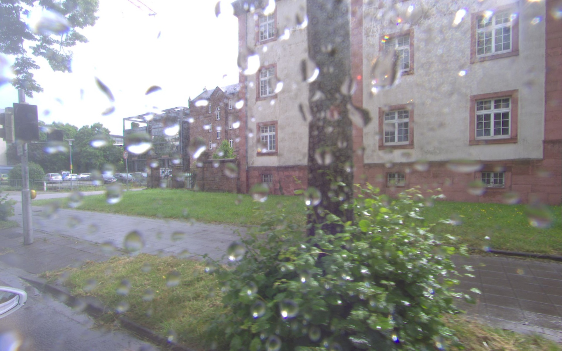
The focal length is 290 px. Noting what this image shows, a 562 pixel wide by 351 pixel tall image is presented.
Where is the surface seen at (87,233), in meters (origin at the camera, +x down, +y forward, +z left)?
(1.22, 6.88, 4.64)

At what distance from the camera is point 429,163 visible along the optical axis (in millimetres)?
12963

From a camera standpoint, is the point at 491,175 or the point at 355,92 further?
the point at 491,175

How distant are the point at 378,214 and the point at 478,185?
38.2ft

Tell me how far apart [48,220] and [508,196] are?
16595mm

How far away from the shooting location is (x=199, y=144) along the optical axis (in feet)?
215

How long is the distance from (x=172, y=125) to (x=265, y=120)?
194 ft

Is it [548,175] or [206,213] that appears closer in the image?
[206,213]

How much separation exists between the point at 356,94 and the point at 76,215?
431 inches

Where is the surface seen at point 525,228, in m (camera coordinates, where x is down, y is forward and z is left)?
(0.96, 5.96, -5.07)

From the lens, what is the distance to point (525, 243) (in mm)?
4845

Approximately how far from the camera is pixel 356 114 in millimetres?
2425

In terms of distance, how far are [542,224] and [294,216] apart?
5.65 meters

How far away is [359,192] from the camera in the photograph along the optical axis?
8.52 ft

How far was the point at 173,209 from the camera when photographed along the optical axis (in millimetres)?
10302

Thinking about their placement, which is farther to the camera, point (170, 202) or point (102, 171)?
point (102, 171)

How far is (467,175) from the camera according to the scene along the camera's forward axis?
12.2m

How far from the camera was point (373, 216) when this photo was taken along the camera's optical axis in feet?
9.81

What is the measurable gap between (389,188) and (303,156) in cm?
500

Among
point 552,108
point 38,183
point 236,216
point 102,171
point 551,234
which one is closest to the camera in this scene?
point 551,234

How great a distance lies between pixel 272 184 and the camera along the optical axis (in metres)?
17.8

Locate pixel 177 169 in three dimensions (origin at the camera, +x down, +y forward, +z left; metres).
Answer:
(-0.81, 22.11, 7.98)

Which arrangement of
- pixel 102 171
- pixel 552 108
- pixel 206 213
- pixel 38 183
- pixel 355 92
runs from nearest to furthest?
pixel 355 92 → pixel 206 213 → pixel 552 108 → pixel 38 183 → pixel 102 171
